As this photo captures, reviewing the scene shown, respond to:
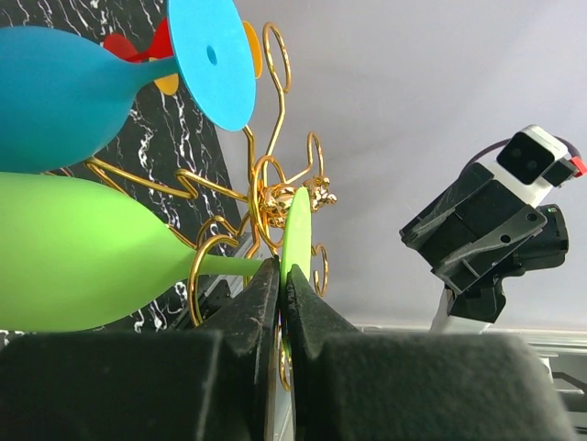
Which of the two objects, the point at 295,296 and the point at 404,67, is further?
the point at 404,67

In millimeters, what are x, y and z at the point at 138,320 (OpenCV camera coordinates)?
(-216, 140, 518)

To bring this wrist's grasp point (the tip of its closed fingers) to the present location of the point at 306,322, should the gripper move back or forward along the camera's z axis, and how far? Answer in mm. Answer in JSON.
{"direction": "back", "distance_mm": 67}

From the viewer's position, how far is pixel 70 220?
14.8 cm

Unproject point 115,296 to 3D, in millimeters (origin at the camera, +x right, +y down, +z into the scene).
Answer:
(-75, 32, 155)

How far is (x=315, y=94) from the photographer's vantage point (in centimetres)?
70.7

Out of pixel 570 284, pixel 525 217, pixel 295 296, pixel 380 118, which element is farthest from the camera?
pixel 570 284

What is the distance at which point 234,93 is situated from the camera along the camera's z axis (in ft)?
0.59

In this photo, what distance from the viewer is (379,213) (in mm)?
781

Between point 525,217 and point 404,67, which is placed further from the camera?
point 404,67

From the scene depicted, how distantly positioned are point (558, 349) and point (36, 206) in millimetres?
978

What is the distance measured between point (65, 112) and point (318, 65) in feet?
1.90

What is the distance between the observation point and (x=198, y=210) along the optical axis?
26.96 inches

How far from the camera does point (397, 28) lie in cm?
61.8

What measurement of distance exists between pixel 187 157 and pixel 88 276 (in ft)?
1.79

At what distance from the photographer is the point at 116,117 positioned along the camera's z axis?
199 millimetres

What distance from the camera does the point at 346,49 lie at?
0.66 meters

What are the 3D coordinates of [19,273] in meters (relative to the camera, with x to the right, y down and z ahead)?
(-0.102, 0.019, 0.135)

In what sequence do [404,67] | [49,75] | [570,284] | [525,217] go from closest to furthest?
[49,75], [525,217], [404,67], [570,284]

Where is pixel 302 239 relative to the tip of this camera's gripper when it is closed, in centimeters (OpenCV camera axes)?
(0.9, -1.2, 1.1)

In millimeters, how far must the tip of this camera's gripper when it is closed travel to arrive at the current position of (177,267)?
52

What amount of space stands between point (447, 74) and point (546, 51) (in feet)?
0.48

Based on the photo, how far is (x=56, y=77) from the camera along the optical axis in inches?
7.06

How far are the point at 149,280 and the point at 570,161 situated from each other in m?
0.36

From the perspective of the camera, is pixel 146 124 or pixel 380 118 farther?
pixel 380 118

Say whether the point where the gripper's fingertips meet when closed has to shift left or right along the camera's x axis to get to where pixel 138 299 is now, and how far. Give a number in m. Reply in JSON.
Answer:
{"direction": "left", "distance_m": 0.066}

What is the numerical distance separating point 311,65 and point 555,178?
488mm
